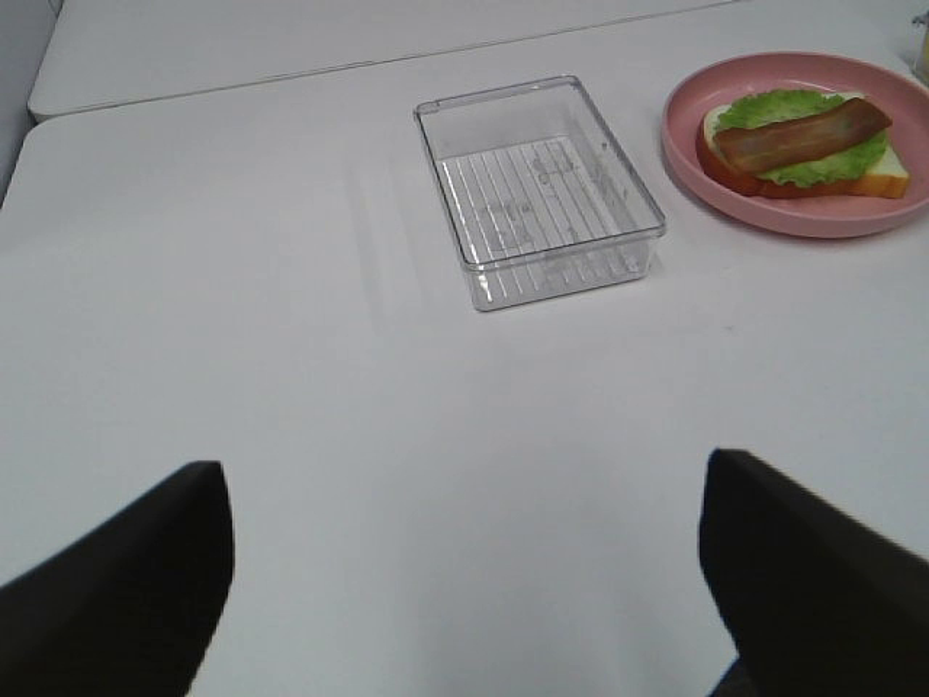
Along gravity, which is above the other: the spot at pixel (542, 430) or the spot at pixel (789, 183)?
The spot at pixel (789, 183)
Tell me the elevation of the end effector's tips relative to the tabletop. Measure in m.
0.245 m
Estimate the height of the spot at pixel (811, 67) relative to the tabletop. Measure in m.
0.025 m
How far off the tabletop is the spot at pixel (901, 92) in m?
0.029 m
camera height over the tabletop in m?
0.357 m
